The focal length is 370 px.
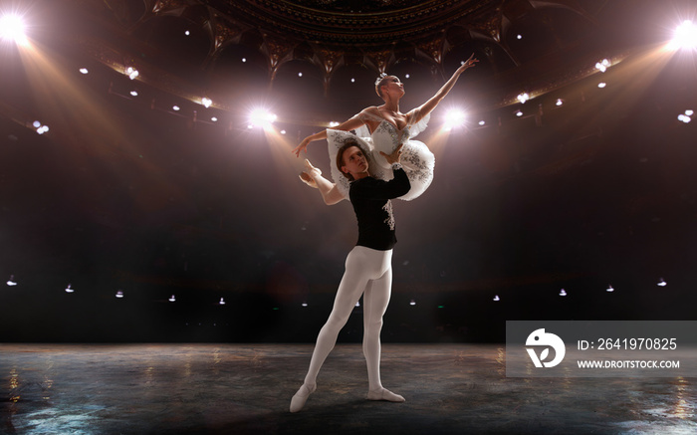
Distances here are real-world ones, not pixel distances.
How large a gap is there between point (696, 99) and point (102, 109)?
13.8 m

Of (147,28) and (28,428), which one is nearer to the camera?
(28,428)

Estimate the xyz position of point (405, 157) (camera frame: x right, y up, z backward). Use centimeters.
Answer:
(39, 41, -256)

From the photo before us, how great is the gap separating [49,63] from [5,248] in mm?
4158

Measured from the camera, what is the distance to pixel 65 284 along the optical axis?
8648 millimetres

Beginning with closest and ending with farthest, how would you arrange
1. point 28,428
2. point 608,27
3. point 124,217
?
point 28,428
point 608,27
point 124,217

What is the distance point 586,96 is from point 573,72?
74 cm

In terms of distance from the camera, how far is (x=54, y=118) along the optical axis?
28.3 ft

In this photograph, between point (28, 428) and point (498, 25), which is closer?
point (28, 428)

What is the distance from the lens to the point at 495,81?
9.94m

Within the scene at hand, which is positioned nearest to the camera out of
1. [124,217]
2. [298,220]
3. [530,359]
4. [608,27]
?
[530,359]

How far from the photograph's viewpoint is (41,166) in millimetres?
8547

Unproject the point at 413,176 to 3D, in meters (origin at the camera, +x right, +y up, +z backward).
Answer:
(0.45, 0.28, -2.55)

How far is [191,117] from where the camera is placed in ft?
33.8

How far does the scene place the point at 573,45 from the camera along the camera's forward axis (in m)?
8.81

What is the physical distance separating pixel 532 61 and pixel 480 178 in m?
3.40

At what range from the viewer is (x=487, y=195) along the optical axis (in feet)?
36.8

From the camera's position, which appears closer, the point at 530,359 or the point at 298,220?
the point at 530,359

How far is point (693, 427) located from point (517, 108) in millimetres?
9499

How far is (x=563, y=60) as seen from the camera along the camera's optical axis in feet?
29.7

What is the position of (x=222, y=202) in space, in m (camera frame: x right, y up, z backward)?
(-3.78, 0.45, -11.20)

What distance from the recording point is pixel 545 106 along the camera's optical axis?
382 inches

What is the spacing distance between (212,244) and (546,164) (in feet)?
32.1
